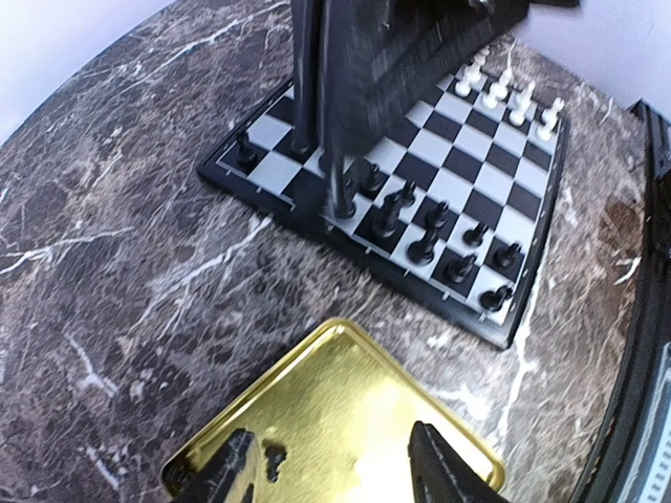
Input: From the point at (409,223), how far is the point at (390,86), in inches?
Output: About 7.1 in.
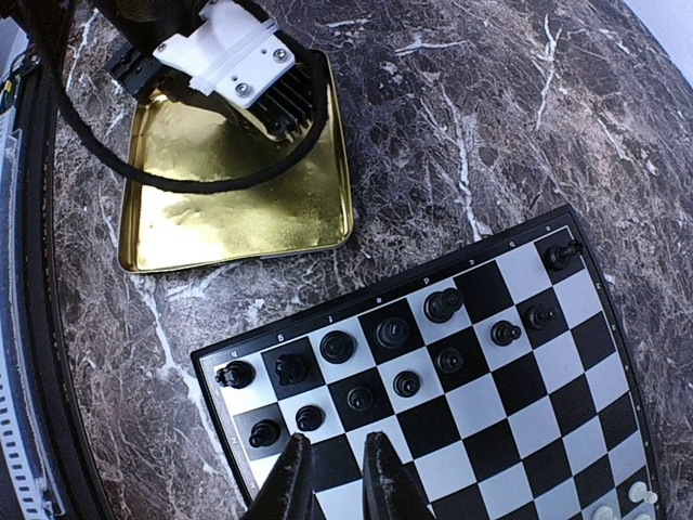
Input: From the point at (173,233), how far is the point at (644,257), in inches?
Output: About 14.6 in.
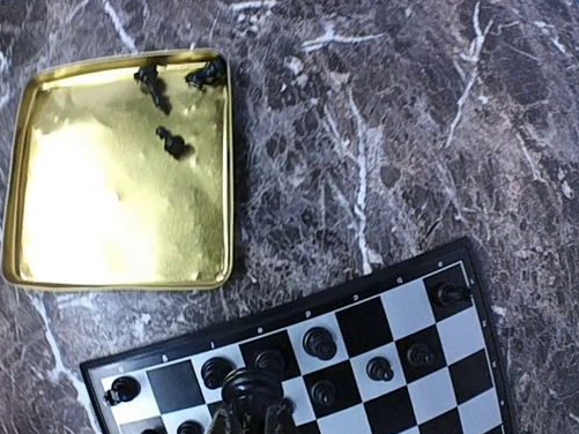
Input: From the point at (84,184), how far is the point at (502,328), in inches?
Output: About 13.0 in.
